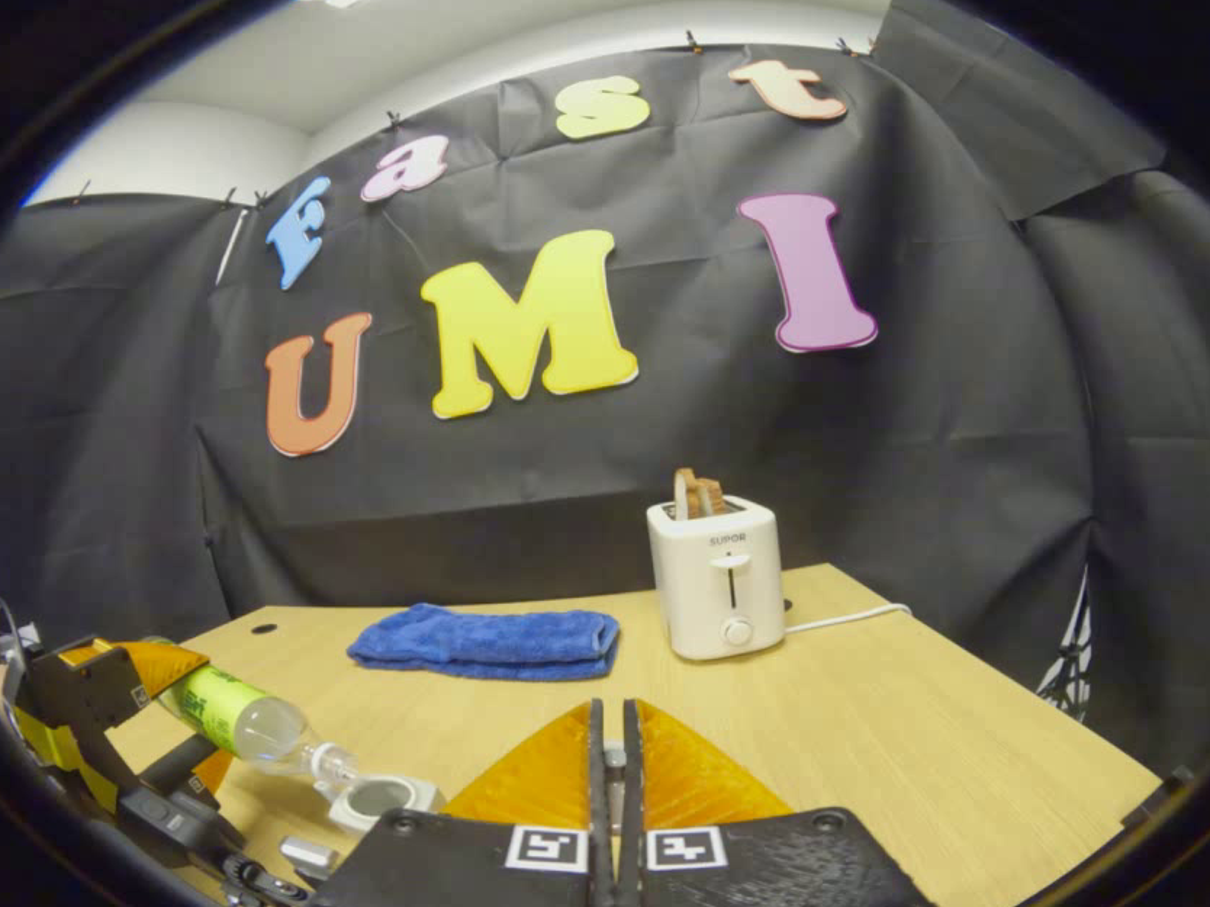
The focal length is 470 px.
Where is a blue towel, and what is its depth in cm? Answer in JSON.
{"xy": [533, 647], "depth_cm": 45.6}
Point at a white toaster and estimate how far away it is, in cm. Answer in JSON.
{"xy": [720, 549], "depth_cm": 42.8}
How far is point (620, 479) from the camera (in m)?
0.670
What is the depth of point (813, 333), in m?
0.576
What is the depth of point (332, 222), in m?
0.782
